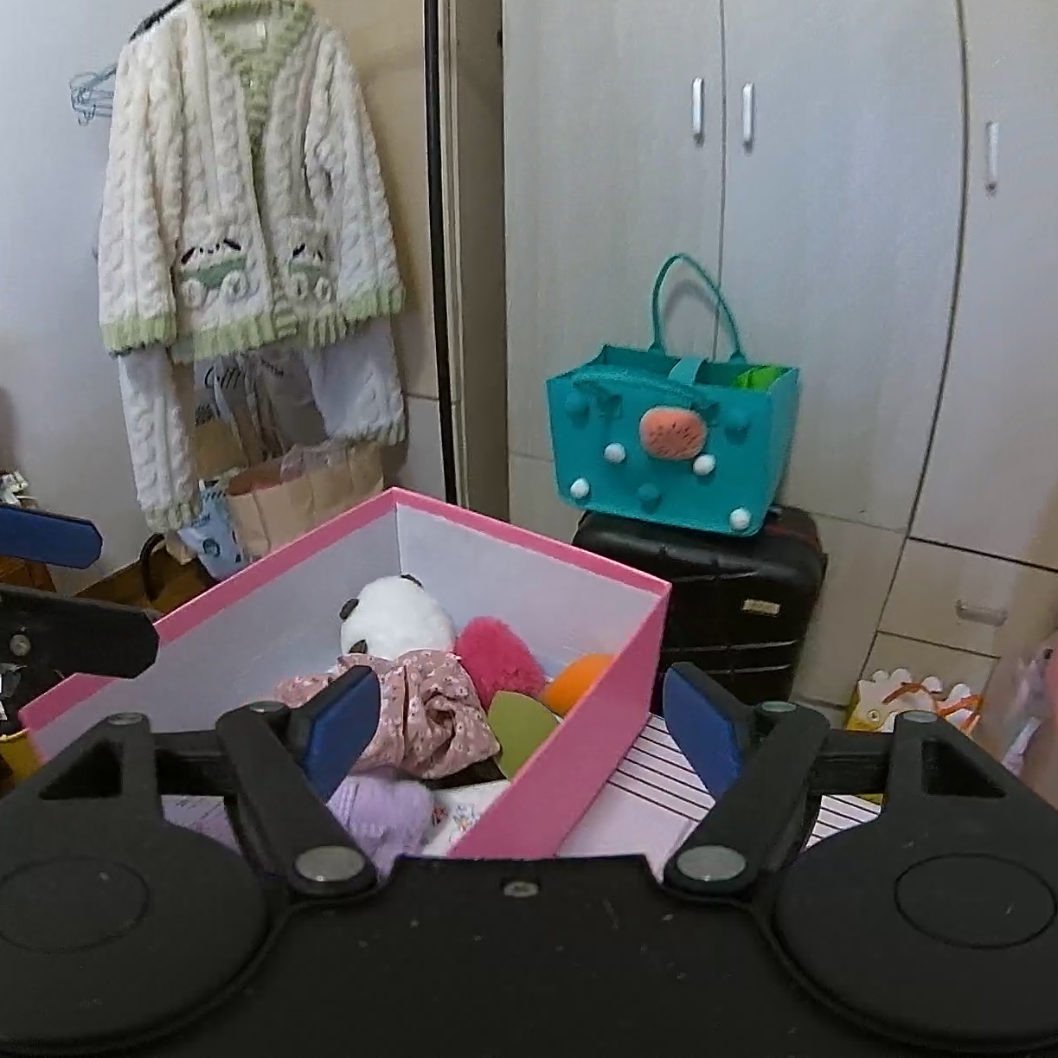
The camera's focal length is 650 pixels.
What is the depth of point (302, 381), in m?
1.406
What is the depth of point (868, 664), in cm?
102.3
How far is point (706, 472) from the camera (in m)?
0.800
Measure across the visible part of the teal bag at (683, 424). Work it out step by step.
Actual span ≈ 30.7 cm
Edges: (598, 511), (748, 359)
Span in the image = √((748 - 598)² + (511 - 359)²) = 214 px
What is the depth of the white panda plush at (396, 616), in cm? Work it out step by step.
Actual span ≈ 6.3 cm
Edges: (342, 625), (443, 610)
Span in the image = √((443 - 342)² + (625 - 610)²) = 102 px
Depth = focal length × actual span / span in the image = 650 × 6.3 / 102 = 40.1 cm
